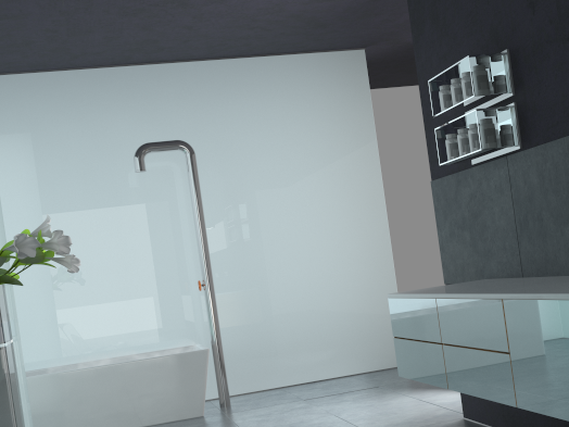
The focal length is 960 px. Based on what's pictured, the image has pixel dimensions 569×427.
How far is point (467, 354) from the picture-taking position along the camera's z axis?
5.08m

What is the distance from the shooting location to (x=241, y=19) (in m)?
9.52

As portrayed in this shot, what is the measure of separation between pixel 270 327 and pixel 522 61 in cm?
592

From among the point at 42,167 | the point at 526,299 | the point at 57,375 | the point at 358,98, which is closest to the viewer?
the point at 526,299

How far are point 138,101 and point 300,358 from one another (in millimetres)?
3372

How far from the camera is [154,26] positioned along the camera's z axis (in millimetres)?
9440

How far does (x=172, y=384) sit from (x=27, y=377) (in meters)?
1.34

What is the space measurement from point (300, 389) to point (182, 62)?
3.86 m

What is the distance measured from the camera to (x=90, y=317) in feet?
34.7

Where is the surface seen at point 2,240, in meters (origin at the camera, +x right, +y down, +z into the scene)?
(-1.90, 0.19, 6.77)

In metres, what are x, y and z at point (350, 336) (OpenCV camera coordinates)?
(0.76, 1.43, 11.12)

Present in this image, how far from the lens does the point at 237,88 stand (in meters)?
11.1

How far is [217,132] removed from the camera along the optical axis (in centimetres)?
1102

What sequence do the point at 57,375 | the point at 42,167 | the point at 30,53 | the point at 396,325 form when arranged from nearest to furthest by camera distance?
1. the point at 396,325
2. the point at 57,375
3. the point at 30,53
4. the point at 42,167

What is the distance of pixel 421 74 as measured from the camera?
24.1 feet

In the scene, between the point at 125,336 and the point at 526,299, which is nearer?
the point at 526,299

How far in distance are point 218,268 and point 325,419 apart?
122 inches

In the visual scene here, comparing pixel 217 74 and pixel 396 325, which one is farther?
pixel 217 74

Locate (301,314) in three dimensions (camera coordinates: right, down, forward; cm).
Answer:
(19, 116, 1103)

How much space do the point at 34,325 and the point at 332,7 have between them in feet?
15.0

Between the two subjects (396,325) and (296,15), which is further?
(296,15)

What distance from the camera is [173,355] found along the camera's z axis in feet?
31.3

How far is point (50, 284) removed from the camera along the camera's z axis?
34.6ft
